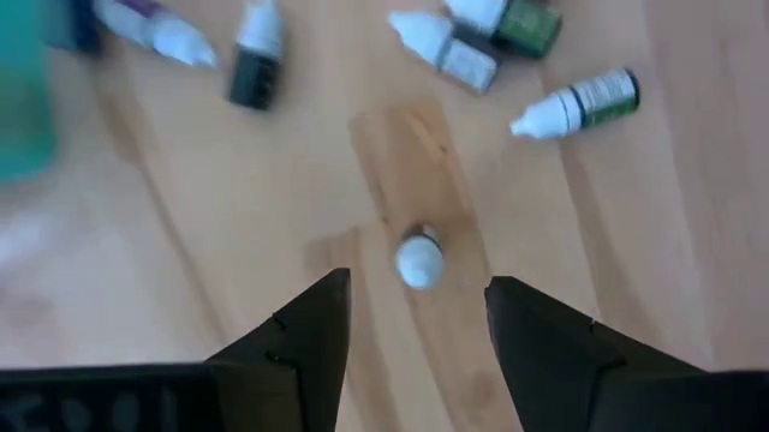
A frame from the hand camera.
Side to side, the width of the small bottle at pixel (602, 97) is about 18 millimetres.
